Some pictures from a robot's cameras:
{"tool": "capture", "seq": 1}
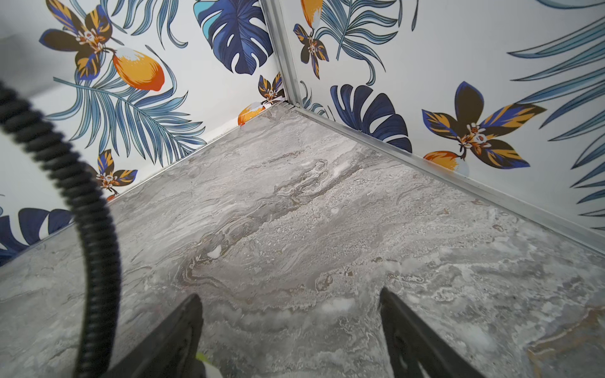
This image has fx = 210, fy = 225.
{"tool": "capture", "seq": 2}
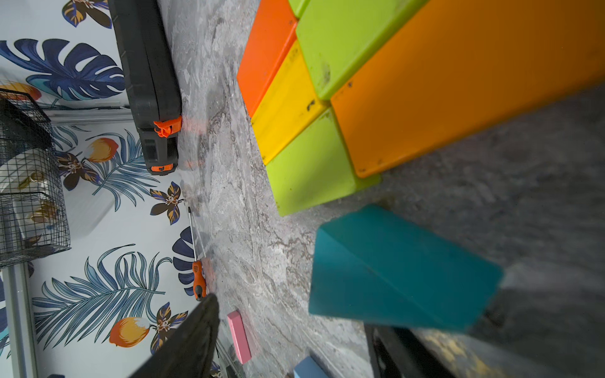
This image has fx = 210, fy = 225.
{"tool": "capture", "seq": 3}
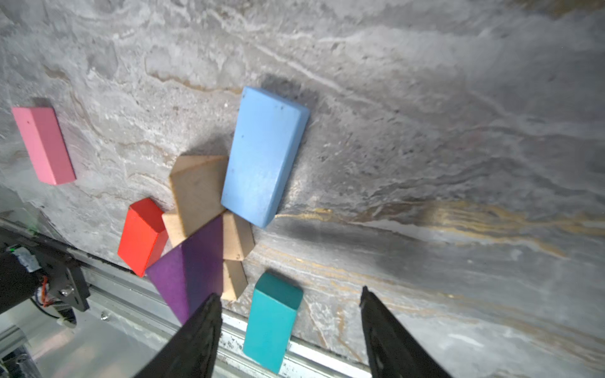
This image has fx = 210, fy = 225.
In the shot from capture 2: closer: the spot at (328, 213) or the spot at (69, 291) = the spot at (328, 213)
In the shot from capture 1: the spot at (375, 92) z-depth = 381 mm
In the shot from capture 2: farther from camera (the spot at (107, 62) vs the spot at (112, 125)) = the spot at (112, 125)
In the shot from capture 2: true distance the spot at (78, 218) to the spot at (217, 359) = 545 mm
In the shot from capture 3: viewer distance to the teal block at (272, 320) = 130 mm
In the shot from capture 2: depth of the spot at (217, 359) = 609 mm
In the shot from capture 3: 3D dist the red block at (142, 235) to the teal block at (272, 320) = 110 mm
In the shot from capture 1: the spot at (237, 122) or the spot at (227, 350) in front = the spot at (227, 350)
